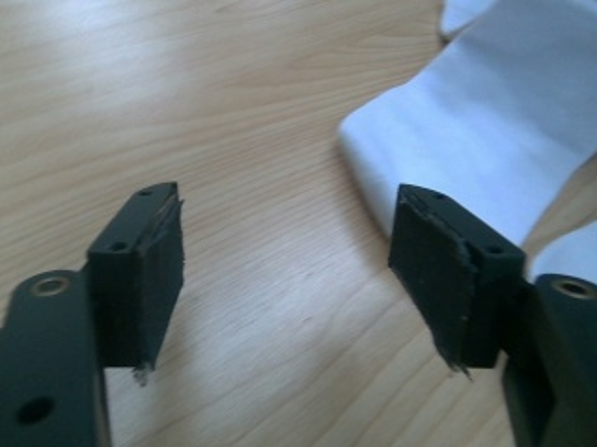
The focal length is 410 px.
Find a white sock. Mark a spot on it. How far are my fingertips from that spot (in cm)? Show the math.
Where the fingertips would meet: at (279, 206), depth ≈ 10.8 cm
White sock: at (484, 133), depth ≈ 18.0 cm
Ahead = object depth − fingertip depth = 18.0 − 10.8 = 7.2 cm
Right of the fingertips ≈ 9.5 cm
Down from the fingertips ≈ -3.6 cm
Total distance = √(ahead² + right² + down²) = √(7.2² + 9.5² + (-3.6)²) = 12.5 cm
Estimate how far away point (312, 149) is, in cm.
16.9
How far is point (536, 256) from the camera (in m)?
0.154
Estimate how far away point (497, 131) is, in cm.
18.1
